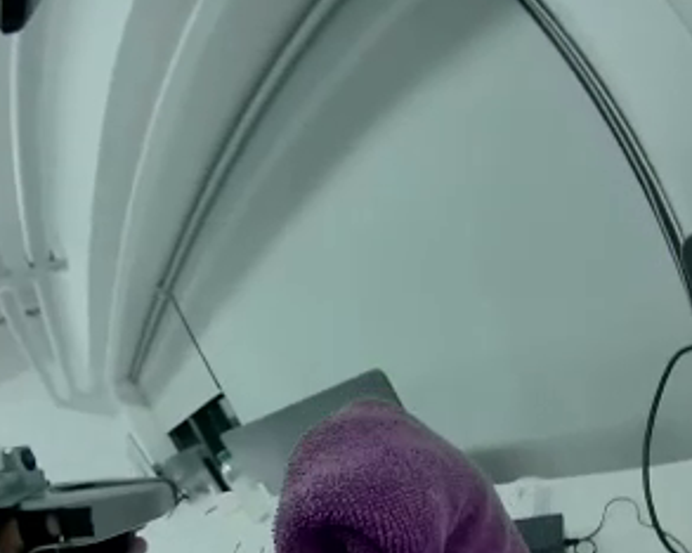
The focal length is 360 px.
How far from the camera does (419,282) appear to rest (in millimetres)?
777

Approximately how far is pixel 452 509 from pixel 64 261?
70.78 inches

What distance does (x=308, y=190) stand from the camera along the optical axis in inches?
36.76

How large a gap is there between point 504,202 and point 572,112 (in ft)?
0.625

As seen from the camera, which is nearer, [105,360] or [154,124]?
[154,124]

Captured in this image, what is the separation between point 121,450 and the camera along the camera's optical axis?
2850 millimetres

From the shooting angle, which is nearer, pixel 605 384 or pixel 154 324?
pixel 605 384

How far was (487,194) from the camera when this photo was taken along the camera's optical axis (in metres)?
0.643

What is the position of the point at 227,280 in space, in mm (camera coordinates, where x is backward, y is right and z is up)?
(-1292, -428, -3)

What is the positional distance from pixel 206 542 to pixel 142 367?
2002mm

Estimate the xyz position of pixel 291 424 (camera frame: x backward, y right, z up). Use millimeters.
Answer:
(-747, -126, -325)

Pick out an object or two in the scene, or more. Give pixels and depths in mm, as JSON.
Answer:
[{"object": "cloth", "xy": [369, 547], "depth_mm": 64}]

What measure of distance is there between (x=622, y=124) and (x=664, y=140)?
0.226ft

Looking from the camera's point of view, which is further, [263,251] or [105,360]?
[105,360]

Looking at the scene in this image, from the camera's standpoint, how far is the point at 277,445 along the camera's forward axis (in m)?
0.818

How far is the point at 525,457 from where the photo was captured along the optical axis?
2.192 ft

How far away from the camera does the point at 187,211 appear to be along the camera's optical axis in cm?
130.6

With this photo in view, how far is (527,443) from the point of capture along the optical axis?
65.9cm
